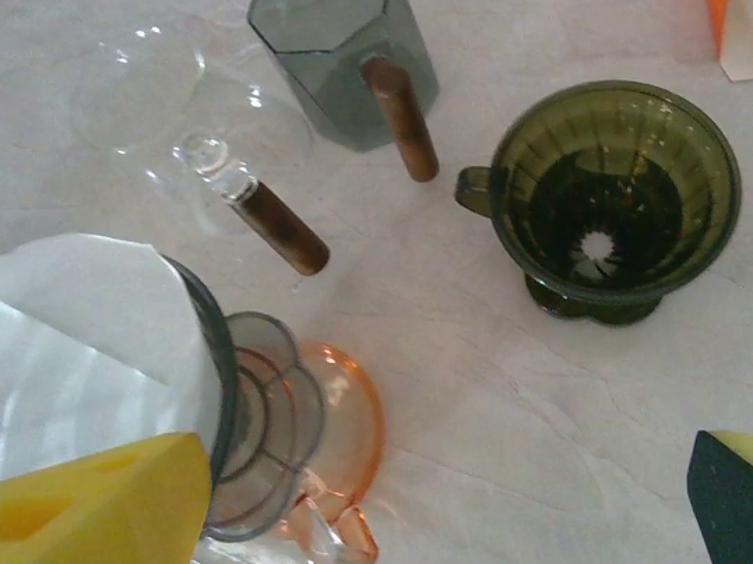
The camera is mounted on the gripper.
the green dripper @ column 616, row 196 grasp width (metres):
0.106
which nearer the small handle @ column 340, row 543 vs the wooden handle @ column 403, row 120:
small handle
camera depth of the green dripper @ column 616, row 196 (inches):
11.5
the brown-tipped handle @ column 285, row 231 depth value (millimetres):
285
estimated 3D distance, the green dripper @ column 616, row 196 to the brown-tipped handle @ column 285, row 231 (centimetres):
17.5
